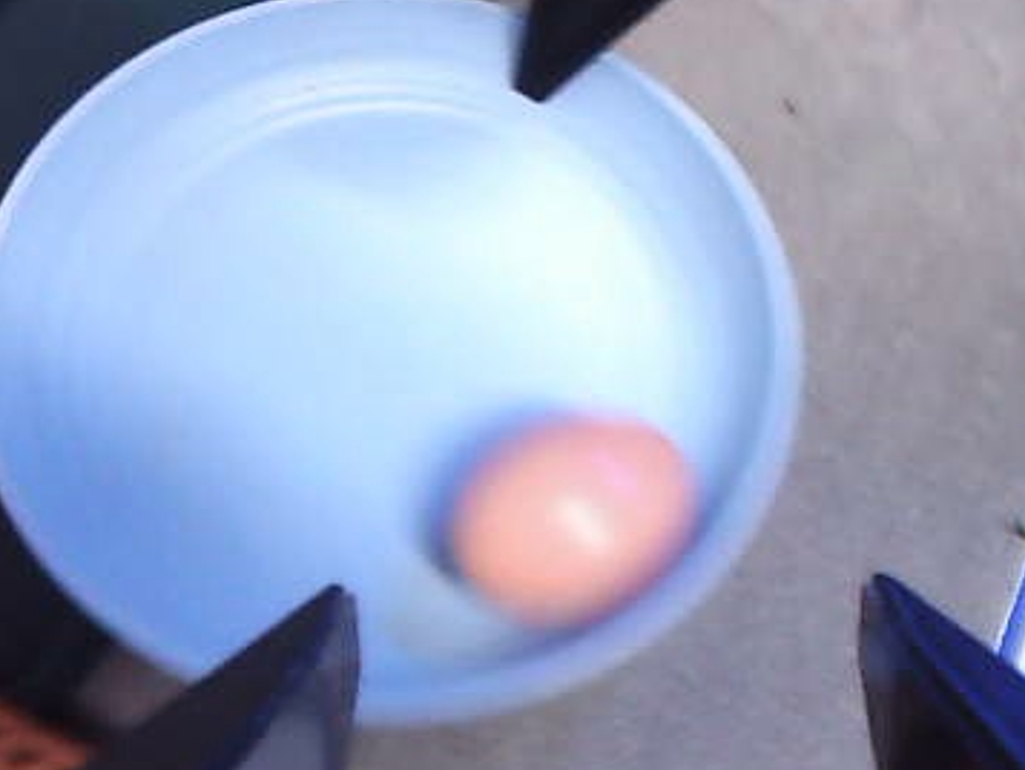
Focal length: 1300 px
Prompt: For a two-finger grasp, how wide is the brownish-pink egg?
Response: 0.060m

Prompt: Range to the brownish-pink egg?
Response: 0.308m

